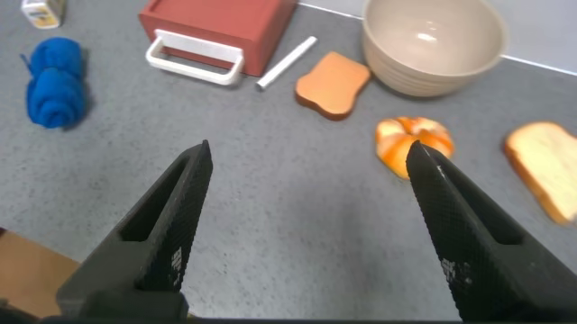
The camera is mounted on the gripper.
(1) If the photo were rotated 180 degrees, would the handle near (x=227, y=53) be to the right or left of the toast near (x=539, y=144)?
Solution: right
(2) If a laser dot intended for the handle fell on the toast, would the dot be off to the right or left of where it should be?
Solution: right
